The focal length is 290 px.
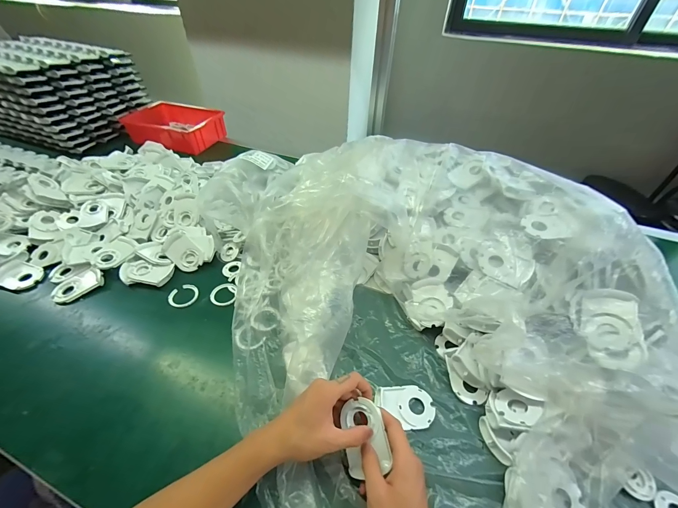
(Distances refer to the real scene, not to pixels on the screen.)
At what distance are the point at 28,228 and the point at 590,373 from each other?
1.060m

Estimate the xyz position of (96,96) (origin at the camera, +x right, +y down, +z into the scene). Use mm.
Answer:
(-845, -550, 1013)

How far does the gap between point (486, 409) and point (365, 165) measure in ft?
1.496

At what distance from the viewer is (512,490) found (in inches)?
12.86

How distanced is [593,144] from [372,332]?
207.3 cm

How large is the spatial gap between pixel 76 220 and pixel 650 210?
230.7cm

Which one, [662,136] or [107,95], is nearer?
[107,95]

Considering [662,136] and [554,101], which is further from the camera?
[554,101]

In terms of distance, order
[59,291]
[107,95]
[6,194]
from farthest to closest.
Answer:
[107,95] > [6,194] > [59,291]

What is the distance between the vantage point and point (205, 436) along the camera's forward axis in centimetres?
38.7

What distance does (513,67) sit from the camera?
1.702 meters

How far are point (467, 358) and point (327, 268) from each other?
26.3 cm

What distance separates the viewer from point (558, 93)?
1.705 meters

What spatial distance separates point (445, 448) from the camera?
38.6 centimetres

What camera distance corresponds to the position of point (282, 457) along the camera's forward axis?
317 mm

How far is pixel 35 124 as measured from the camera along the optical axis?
942 mm

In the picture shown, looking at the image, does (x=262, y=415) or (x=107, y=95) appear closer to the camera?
(x=262, y=415)

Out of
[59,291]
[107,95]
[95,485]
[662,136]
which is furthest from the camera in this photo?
[662,136]

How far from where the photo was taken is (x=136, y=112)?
1134mm

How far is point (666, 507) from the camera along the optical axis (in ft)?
1.131

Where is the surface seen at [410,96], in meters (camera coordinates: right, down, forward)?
(0.458, -1.007, 1.853)

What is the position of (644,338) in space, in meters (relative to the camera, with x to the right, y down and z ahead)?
(0.399, 0.111, 0.379)

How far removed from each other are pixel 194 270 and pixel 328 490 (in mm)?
464
